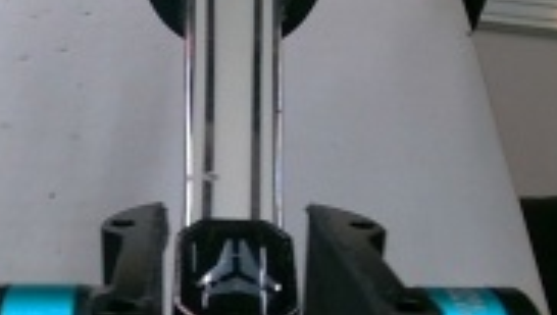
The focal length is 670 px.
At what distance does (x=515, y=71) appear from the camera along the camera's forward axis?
1287 mm

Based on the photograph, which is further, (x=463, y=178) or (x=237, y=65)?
(x=463, y=178)

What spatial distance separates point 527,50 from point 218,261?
1.324 metres

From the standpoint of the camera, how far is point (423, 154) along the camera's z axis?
314 millimetres

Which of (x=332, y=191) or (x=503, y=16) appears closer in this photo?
(x=332, y=191)

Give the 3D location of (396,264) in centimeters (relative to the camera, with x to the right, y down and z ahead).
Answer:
(4.7, 4.4, 27.7)

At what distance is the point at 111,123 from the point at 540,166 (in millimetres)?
998

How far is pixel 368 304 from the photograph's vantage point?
3.14 inches

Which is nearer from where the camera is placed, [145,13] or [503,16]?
[145,13]

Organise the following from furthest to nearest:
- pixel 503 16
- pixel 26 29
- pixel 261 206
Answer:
1. pixel 503 16
2. pixel 26 29
3. pixel 261 206

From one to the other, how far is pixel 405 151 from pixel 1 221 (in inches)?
7.07

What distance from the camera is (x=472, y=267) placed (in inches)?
11.07

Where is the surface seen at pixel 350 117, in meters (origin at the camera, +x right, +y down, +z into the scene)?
(0.032, -0.018, 0.321)

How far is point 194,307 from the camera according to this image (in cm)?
9.3

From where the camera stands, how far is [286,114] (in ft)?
1.036

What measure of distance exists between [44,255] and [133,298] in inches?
7.68

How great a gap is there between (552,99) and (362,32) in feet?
3.273

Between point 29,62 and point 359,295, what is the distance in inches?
10.66

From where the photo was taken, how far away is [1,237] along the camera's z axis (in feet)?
0.835

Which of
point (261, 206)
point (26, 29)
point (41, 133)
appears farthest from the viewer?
point (26, 29)

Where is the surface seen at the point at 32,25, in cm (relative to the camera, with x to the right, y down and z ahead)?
(-12.4, -6.6, 32.6)

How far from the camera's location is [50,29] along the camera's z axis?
0.327 metres

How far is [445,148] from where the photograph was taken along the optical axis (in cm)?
31.8
